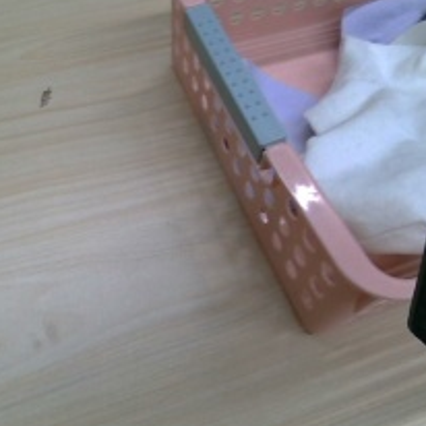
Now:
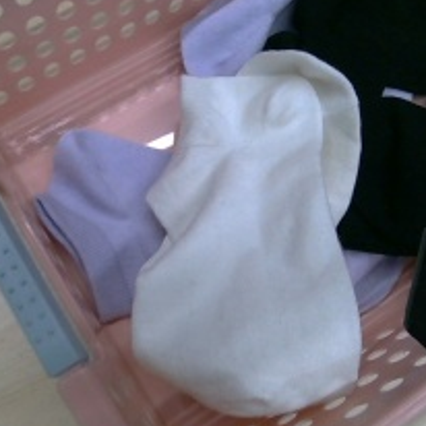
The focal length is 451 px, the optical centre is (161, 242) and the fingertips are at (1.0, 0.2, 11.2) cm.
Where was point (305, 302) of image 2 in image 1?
out of view
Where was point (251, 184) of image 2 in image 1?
[404, 107]
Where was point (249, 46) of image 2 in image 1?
[399, 30]
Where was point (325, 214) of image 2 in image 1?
out of view
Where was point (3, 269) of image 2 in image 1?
[229, 71]
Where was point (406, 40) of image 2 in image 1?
out of view
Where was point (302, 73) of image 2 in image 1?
out of view
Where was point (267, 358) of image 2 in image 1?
out of view
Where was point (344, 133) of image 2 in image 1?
out of view
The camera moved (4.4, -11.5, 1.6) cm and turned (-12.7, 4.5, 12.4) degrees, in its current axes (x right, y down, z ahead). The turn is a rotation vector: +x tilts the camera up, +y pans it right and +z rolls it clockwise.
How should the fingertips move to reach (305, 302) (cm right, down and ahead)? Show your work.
In image 1: out of view, so can't triangulate
Depth ≈ 15.5 cm
Right of the camera = (x − centre x) × depth / focal length = (305 − 161) × 15.5 / 451 = 4.9 cm
Down from the camera = (y − centre y) × depth / focal length = (302 − 242) × 15.5 / 451 = 2.1 cm
Offset = (right, down, depth) − fingertips = (4.9, 2.1, 15.5) − (1.0, 0.2, 11.2) = (3.9, 1.9, 4.3) cm
Between the fingers? no
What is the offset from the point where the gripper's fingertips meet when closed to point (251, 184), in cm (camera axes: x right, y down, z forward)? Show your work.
In image 1: (404, 107)
Lens distortion: small
With the camera's turn undone = (404, 107) rotated by (12.7, -4.5, -12.4) degrees = (336, -55)
Shift in y = -55 − 184 = -239 px
Pixels from centre = -55 − 242 = -297 px
Depth = (focal length × move down − pixels from centre × move ahead) / shift = (451 × (-11.5) − (-297) × 1.6) / (-239) = (-5186.5 − (-475.2)) / (-239) = -4711.3 / (-239) = 19.7 cm
Right of the camera = (x − centre x) × depth / focal length = (251 − 161) × 19.7 / 451 = 3.9 cm
Down from the camera = (y − centre y) × depth / focal length = (184 − 242) × 19.7 / 451 = -2.5 cm
Offset = (right, down, depth) − fingertips = (3.9, -2.5, 19.7) − (1.0, 0.2, 11.2) = (2.9, -2.7, 8.5) cm
Between the fingers? no
